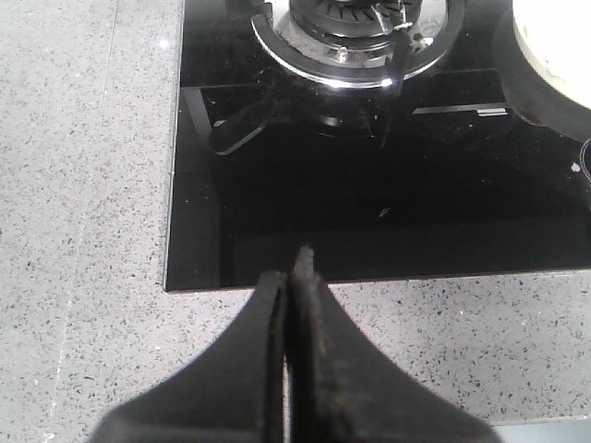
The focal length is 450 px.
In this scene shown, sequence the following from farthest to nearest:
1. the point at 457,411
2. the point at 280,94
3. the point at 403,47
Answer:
the point at 280,94 > the point at 403,47 > the point at 457,411

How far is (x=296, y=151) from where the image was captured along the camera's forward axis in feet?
1.096

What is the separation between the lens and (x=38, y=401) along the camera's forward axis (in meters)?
0.263

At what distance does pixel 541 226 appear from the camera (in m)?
0.302

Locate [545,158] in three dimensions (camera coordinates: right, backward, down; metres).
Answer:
(0.178, -0.326, -0.031)

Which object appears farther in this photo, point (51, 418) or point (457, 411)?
point (51, 418)

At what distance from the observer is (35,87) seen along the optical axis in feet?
1.211

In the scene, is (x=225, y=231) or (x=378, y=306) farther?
(x=225, y=231)

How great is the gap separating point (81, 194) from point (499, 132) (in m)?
0.306

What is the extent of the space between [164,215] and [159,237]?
0.017m

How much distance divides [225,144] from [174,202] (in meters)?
0.058

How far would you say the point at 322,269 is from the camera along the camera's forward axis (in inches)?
11.52

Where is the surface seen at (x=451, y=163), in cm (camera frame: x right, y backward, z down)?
(11.1, -32.6, -2.7)

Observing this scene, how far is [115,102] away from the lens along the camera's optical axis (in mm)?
361

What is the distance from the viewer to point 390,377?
73mm

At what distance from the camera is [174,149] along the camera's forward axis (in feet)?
1.110

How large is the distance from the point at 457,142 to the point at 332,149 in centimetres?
9.1

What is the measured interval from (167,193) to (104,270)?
6.6 cm

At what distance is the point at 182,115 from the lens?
13.87 inches

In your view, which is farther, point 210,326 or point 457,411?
point 210,326

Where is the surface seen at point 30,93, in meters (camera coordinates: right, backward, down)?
(-0.213, -0.366, -0.086)

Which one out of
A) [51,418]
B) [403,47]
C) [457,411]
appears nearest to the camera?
[457,411]

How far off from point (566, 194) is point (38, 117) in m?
0.393
